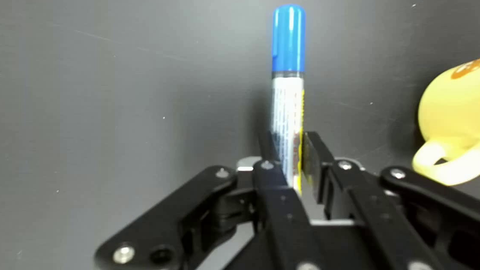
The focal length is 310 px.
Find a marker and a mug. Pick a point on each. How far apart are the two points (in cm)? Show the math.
Marker: pixel (289, 14), depth ≈ 16.8 cm
Mug: pixel (463, 102), depth ≈ 21.8 cm
Gap across the image ≈ 13.7 cm
Depth gap = 21.8 − 16.8 = 5.0 cm
Total distance = √(gap across the image² + depth gap²) = √(13.7² + 5.0²) = 14.6 cm
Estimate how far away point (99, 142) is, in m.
0.27
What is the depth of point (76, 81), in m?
0.28
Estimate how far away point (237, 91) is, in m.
0.28
